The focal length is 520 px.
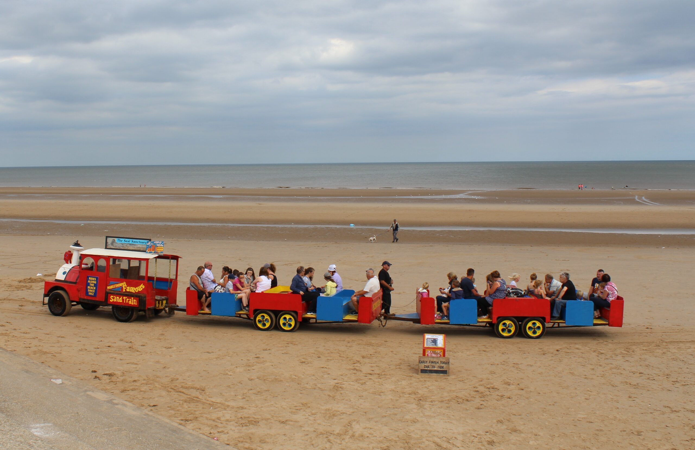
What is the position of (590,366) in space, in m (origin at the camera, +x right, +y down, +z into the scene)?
(4.66, 2.72, 10.01)

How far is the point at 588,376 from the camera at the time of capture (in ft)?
31.1

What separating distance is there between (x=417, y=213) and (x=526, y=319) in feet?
91.1

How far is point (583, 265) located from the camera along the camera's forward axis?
20312mm

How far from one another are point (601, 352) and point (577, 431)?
4049 mm

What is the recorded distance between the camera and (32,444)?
20.9 ft

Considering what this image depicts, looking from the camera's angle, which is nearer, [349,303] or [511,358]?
[511,358]

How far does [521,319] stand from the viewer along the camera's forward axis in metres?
11.9

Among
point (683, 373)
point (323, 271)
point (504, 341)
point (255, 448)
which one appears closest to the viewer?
point (255, 448)

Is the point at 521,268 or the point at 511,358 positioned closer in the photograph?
the point at 511,358

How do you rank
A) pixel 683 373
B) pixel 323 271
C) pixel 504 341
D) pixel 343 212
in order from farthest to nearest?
1. pixel 343 212
2. pixel 323 271
3. pixel 504 341
4. pixel 683 373

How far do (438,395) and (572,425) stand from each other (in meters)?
2.04

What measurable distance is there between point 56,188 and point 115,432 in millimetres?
77819

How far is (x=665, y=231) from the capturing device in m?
29.9

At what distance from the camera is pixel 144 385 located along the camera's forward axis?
8719 mm

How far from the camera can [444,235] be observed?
28547mm

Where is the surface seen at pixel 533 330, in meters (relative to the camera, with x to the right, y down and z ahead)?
(4.22, 2.39, 11.83)

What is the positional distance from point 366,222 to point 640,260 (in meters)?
17.2

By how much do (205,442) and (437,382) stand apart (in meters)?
4.17

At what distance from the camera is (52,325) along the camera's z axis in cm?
1240

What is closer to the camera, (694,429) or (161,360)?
(694,429)

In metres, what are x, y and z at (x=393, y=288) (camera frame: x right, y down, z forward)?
(1.27, 1.75, 14.38)

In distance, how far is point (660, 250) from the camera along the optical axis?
23.8 m
